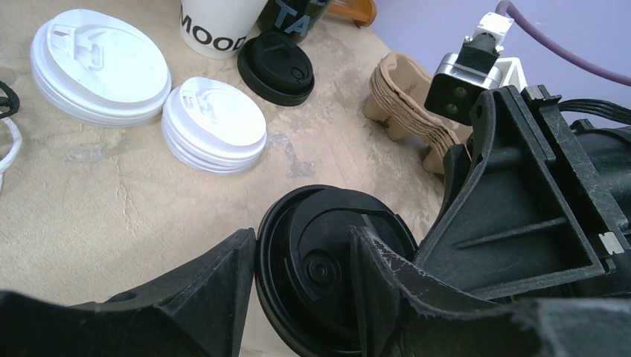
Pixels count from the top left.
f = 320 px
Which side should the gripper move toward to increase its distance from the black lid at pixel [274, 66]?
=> Right.
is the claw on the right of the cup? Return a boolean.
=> True
